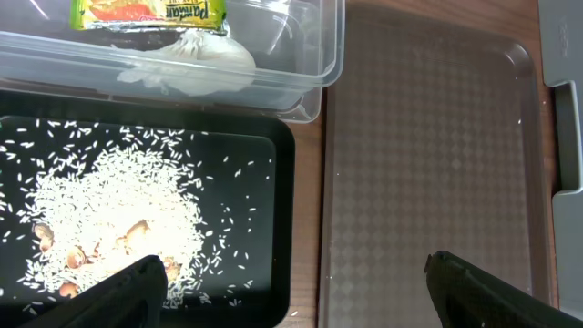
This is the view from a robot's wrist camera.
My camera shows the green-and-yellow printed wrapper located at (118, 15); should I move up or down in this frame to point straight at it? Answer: up
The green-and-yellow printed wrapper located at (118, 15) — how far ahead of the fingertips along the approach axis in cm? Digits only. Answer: 22.9
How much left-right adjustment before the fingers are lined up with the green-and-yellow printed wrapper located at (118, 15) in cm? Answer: left 16.0
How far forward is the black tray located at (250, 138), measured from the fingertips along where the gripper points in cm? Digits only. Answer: 21.5
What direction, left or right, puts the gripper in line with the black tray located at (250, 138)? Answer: left
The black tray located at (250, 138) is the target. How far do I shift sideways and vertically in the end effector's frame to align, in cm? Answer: left 4.5, down 3.7
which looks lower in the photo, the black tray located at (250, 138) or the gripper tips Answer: the gripper tips
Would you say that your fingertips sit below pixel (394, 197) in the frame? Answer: yes
